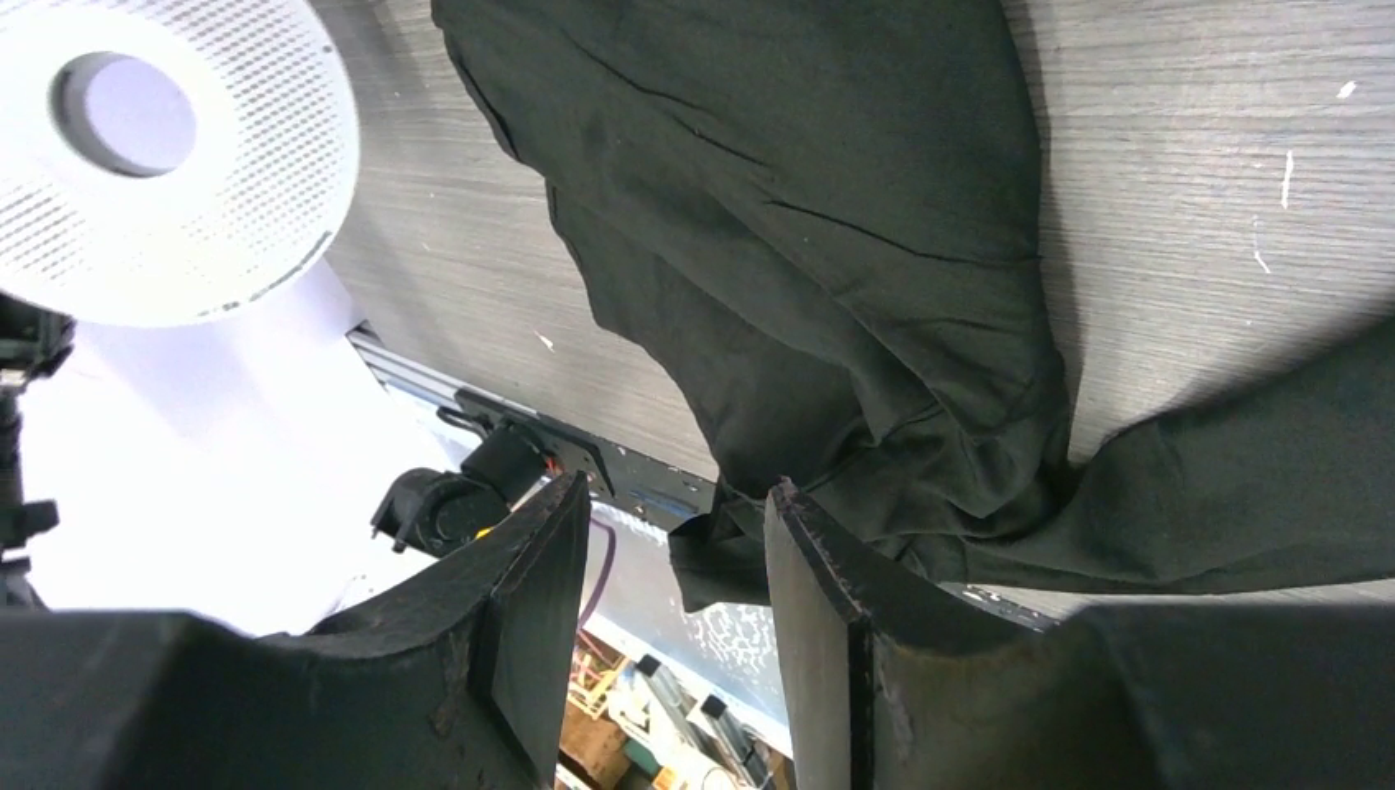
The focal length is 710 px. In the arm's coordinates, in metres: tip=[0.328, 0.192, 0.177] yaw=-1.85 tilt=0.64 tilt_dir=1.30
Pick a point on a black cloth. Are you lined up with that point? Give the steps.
Black cloth: pixel (782, 147)
Going straight down, the gripper lands at: (944, 183)
Gap right in the picture ≈ -0.057 m
Gap up in the picture ≈ -0.007 m (measured parallel to the ground, though from here the point appears above the landing spot)
Picture right, in the arm's axes = (cos(yaw), sin(yaw)) = (cos(-1.85), sin(-1.85)) = (-0.276, -0.961)
Picture up, in the arm's axes = (-sin(yaw), cos(yaw)) = (0.961, -0.276)
Move = gap right × picture right + gap up × picture up = -0.057 × (-0.276, -0.961) + (-0.007) × (0.961, -0.276) = (0.009, 0.057) m
Goal = tip + move = (0.328, 0.192) + (0.009, 0.057) = (0.337, 0.249) m
Distance to move = √(0.009² + 0.057²) = 0.058 m
Lined up (within 0.02 m)? 0.058 ≥ 0.02, so no
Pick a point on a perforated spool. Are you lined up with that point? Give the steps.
Perforated spool: pixel (132, 250)
Going straight down, the gripper lands at: (944, 183)
Gap right in the picture ≈ -0.328 m
Gap up in the picture ≈ -0.088 m
Picture right, in the arm's axes = (cos(yaw), sin(yaw)) = (cos(-1.85), sin(-1.85)) = (-0.276, -0.961)
Picture up, in the arm's axes = (-sin(yaw), cos(yaw)) = (0.961, -0.276)
Move = gap right × picture right + gap up × picture up = -0.328 × (-0.276, -0.961) + (-0.088) × (0.961, -0.276) = (0.006, 0.339) m
Goal = tip + move = (0.328, 0.192) + (0.006, 0.339) = (0.334, 0.531) m
Distance to move = √(0.006² + 0.339²) = 0.339 m
Lined up (within 0.02 m)? 0.339 ≥ 0.02, so no
